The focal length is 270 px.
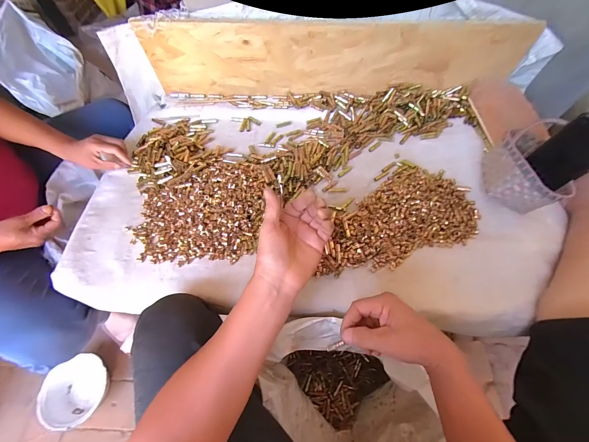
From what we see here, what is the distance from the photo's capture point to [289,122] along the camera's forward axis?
733 millimetres

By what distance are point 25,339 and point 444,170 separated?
0.90 m

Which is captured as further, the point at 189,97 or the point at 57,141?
the point at 189,97

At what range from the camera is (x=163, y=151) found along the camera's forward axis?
0.65 m

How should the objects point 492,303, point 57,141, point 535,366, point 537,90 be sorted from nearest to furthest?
point 535,366
point 492,303
point 57,141
point 537,90

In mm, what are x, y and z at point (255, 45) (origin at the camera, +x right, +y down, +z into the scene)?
(-92, -414, 646)

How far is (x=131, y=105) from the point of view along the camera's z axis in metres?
0.79

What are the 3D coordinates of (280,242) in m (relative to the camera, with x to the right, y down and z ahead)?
(-0.019, 0.029, 0.360)

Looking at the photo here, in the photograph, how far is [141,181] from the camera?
0.64 m

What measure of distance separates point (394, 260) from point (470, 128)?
1.346ft

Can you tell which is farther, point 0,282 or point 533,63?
point 533,63

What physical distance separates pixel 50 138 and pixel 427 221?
85.1cm

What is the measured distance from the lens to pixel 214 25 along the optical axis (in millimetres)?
617

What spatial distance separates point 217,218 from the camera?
536 millimetres

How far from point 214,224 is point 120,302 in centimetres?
21.3

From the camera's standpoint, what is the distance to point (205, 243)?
1.729ft

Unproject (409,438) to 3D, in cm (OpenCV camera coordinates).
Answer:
(19.3, 36.5, 45.9)

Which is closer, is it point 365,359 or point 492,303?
point 492,303

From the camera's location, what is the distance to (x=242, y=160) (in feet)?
2.17

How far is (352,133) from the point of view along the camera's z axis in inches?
26.89

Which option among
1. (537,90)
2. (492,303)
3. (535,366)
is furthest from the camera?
(537,90)

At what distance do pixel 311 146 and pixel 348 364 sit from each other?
0.59m

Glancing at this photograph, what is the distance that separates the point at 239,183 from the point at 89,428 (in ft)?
2.63
